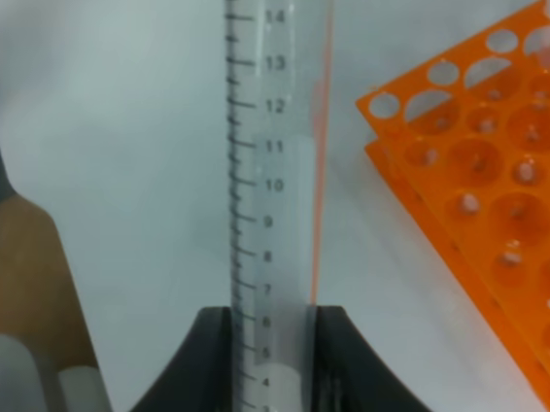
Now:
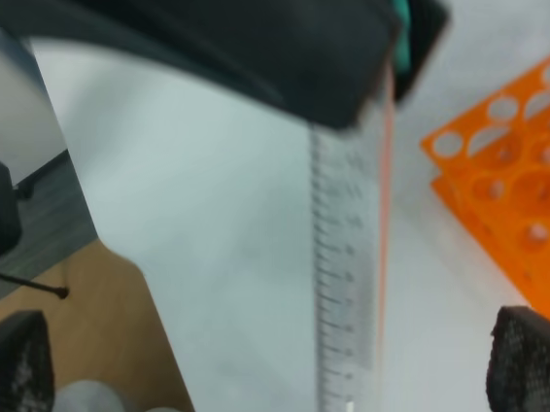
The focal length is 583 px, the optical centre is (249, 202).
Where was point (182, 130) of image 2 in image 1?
[110, 73]
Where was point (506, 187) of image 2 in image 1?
[440, 154]
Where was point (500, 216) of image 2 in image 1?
[431, 183]
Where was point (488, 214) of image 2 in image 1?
[419, 181]
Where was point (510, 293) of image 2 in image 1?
[438, 267]
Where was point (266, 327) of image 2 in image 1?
[185, 288]
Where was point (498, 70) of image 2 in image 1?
[443, 35]
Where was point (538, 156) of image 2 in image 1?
[476, 125]
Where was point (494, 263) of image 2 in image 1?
[421, 234]
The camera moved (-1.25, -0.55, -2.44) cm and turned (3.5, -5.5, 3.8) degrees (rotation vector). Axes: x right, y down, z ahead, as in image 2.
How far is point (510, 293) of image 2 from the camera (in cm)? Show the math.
In image 1: (438, 267)
Lens distortion: small
Corrected for the turn = (438, 267) rotated by (-3.5, 5.5, -3.8) degrees = (509, 291)
Parallax in y = 291 − 293 = -2 px, too small to triangulate
Depth by eye ≈ 35.2 cm
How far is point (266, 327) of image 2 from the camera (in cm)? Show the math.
In image 1: (185, 288)
Lens distortion: small
Corrected for the turn = (185, 288) rotated by (-3.5, 5.5, -3.8) degrees = (248, 326)
Parallax in x = 248 − 266 = -18 px
Pixels from centre = 248 − 249 = -1 px
Depth = (focal length × move right − pixels from centre × move ahead) ÷ parallax = (583 × (-1.25) − (-1) × (-2.44)) ÷ (-18) = (-728.75 − 2.44) ÷ (-18) = -731.19 ÷ (-18) = 40.6 cm
